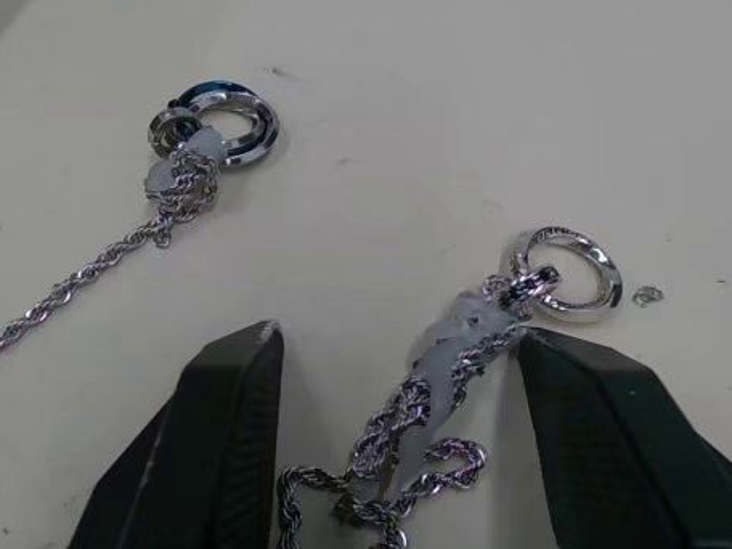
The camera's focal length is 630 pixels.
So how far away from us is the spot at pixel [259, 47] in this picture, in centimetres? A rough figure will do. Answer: 14cm, roughly.
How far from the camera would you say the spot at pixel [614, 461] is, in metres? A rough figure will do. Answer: It's about 0.07m away.
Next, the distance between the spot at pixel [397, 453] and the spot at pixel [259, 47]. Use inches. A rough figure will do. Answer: Just about 4in.
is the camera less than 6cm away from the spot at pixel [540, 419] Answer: no
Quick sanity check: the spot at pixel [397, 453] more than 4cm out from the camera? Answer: yes
